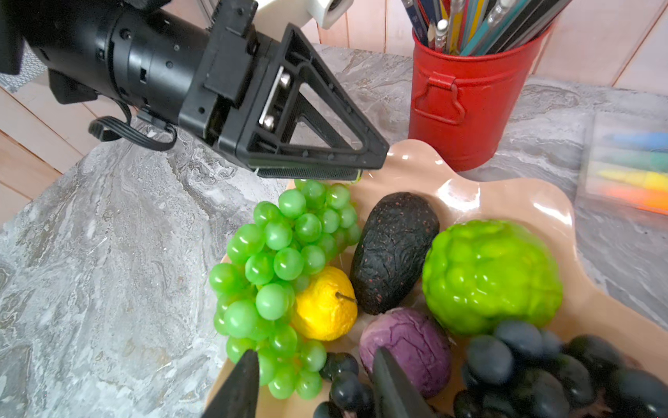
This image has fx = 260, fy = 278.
Camera distance of the spot at (298, 332)? (in m) Round it. 0.18
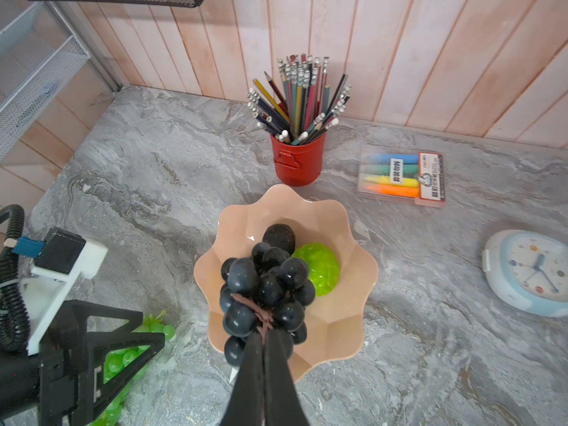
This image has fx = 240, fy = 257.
Camera distance of the spot at (50, 362)? (in m) Round it. 0.16
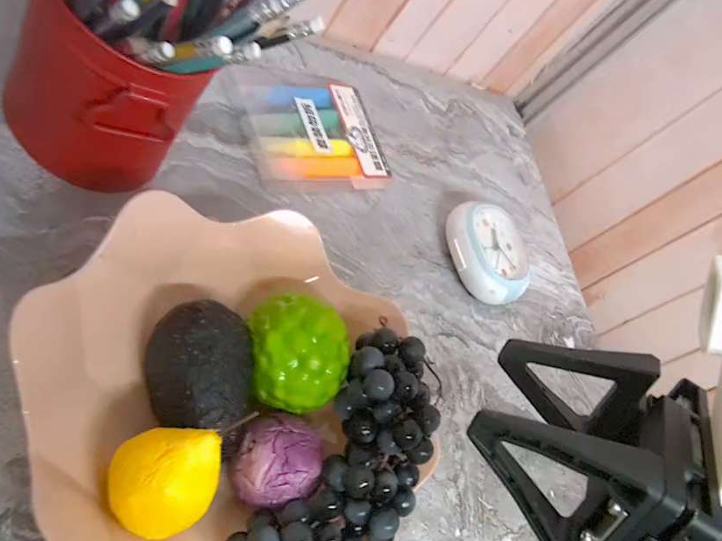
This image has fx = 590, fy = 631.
Camera distance of the spot at (418, 60)? (in m) Round it. 0.75
